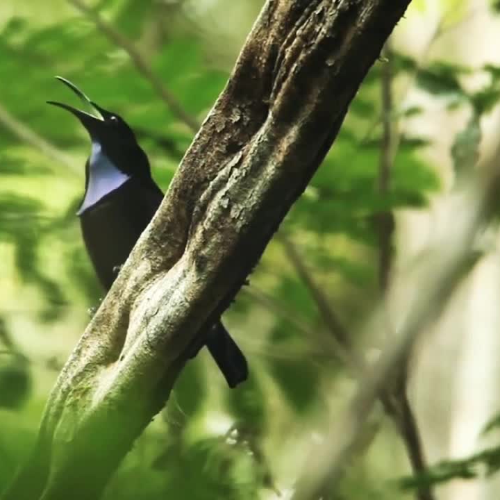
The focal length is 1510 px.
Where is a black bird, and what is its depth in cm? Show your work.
Position in the image: (130, 212)
Edge pixels: (58, 76), (231, 386)
Span in the image = sqrt((231 - 58)^2 + (386 - 76)^2) = 355 px
True span ≈ 29.5 cm
Distance = focal length * true span / span in the image = 1510 * 29.5 / 355 = 125.5 cm
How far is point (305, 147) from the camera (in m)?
0.924
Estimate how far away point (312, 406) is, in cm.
135.4
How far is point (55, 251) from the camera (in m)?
1.504
